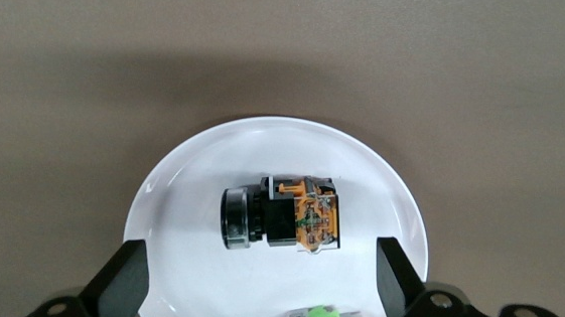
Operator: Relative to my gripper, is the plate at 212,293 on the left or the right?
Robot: Left, no doubt.
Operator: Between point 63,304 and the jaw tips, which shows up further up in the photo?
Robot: The jaw tips are further up in the photo.
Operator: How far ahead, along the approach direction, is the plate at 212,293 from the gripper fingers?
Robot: Roughly 8.5 cm ahead of the tips.
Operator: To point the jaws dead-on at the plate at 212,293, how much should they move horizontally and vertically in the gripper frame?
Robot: You'd move 3.8 cm left and 7.6 cm down.
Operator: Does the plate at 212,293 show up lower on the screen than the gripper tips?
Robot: Yes.
